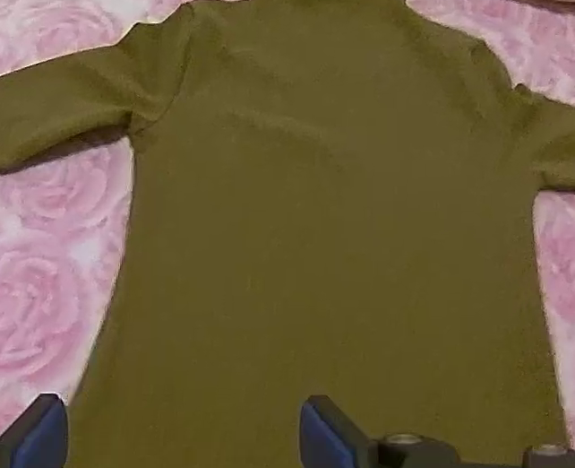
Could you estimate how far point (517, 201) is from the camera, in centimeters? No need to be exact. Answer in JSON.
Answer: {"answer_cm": 59}
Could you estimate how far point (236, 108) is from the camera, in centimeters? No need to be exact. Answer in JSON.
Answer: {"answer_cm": 61}
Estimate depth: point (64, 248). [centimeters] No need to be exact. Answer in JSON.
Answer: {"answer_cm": 52}
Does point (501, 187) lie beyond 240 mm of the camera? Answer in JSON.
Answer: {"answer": true}
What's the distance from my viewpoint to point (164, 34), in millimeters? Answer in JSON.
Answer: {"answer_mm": 646}
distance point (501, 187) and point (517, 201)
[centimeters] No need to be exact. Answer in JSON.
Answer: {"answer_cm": 2}
